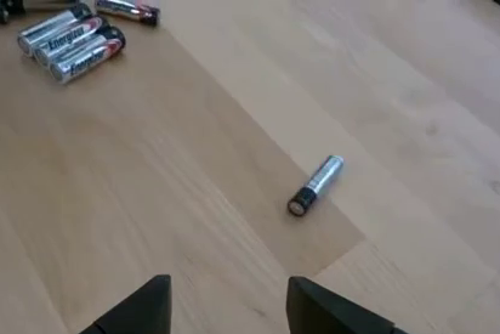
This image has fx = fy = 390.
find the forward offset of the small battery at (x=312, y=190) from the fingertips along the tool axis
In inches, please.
3.9
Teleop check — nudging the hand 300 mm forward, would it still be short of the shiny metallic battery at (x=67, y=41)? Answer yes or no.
no
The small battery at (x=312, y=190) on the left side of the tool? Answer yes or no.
no
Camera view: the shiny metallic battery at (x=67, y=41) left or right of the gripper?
left
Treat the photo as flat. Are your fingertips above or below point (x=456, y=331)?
above
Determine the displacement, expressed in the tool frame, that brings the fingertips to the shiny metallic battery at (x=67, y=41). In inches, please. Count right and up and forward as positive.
-3.4, 2.9, 6.1
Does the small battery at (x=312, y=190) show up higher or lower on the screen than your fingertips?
higher
